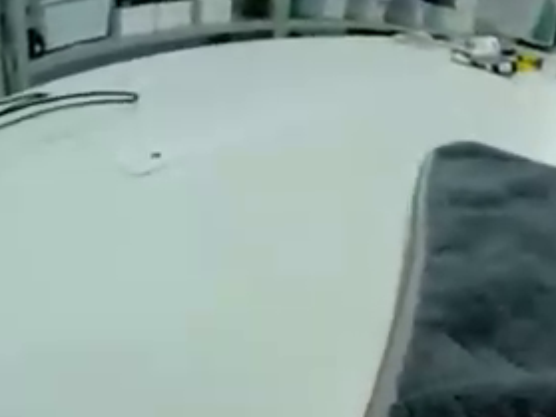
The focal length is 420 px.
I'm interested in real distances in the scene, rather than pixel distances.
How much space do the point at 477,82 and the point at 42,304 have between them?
0.867m

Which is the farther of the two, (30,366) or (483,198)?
(483,198)

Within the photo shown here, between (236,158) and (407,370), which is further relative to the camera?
(236,158)

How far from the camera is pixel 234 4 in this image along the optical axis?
2808 mm

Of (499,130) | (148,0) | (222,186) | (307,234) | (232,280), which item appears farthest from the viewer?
(148,0)

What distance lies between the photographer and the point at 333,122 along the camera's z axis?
0.432 meters

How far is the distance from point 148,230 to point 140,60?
72.4cm

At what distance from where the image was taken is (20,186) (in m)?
0.316

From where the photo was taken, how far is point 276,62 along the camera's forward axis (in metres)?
0.759

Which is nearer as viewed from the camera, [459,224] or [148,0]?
[459,224]

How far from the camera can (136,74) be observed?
70.2 centimetres

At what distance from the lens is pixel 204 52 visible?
884mm

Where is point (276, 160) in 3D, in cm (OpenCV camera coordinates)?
(-0.2, -3.8, 33.6)

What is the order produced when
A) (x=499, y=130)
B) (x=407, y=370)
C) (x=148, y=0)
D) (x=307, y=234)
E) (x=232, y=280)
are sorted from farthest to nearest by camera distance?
1. (x=148, y=0)
2. (x=499, y=130)
3. (x=307, y=234)
4. (x=232, y=280)
5. (x=407, y=370)

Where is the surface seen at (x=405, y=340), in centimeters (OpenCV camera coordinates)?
(5.1, 5.2, 15.7)

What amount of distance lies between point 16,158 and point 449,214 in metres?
0.403

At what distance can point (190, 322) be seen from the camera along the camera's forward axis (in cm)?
17.9

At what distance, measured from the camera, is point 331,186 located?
0.972ft

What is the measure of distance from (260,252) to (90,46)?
207.3 cm

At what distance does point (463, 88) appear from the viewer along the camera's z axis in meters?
0.702

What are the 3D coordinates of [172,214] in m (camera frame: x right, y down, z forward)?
(-0.066, 0.002, 0.261)

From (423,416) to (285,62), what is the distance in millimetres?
737

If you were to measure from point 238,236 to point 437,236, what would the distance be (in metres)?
0.112
